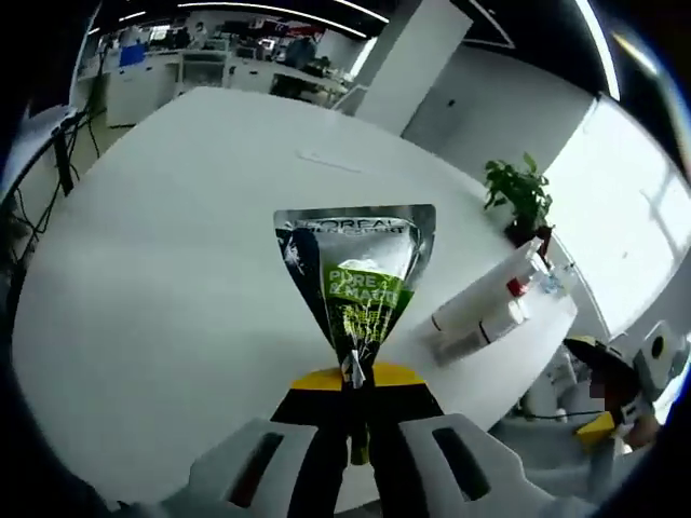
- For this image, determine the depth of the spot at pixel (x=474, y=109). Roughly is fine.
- About 2226 millimeters from the camera.
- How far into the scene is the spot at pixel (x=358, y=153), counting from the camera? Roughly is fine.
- That's 611 millimeters.
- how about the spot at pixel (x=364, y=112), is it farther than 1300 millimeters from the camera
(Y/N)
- Y
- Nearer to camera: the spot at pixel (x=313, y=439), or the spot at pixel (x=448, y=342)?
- Looks like the spot at pixel (x=313, y=439).
